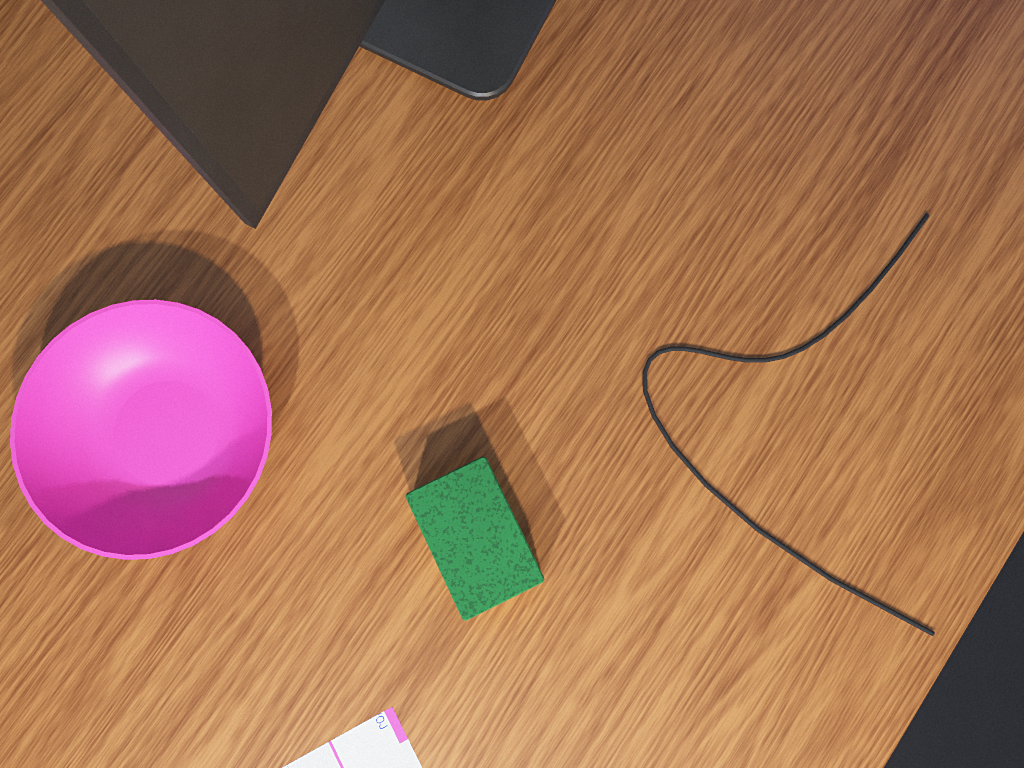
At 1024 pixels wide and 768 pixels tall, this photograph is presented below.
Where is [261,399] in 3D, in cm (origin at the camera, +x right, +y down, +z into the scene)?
(-17.0, 1.1, 58.1)

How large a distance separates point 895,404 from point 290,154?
0.454 meters

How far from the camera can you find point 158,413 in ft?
2.006

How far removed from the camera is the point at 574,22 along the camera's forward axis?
662 mm

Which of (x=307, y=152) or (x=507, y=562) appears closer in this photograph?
(x=507, y=562)

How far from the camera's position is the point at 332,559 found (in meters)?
0.601

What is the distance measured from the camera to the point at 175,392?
614 millimetres

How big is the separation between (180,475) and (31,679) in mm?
169

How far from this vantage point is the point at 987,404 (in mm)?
619

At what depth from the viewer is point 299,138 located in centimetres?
54.0

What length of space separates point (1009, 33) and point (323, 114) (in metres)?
0.533

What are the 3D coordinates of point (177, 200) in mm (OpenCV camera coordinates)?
(-250, -137, 639)

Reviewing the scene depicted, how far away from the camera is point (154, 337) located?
23.77 inches

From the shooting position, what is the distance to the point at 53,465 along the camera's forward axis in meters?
0.584

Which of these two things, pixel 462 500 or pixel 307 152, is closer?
pixel 462 500

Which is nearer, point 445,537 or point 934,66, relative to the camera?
point 445,537

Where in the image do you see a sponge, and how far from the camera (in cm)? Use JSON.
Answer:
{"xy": [474, 538], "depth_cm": 56.6}

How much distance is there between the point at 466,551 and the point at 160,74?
335 mm
